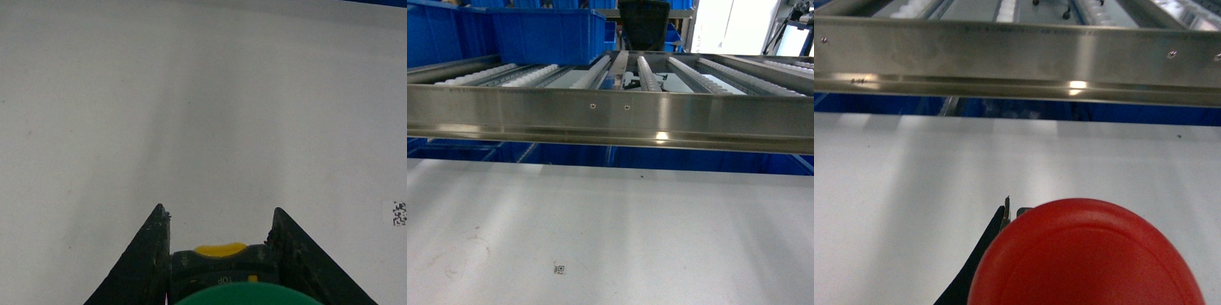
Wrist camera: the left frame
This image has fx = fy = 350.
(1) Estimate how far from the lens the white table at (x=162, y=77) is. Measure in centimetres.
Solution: 30.6 centimetres
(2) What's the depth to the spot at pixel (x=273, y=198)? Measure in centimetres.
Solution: 25.5 centimetres
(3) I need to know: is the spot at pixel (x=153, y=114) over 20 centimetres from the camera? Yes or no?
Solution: yes
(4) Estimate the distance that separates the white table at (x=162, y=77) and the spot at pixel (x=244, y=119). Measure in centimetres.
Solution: 8.2 centimetres
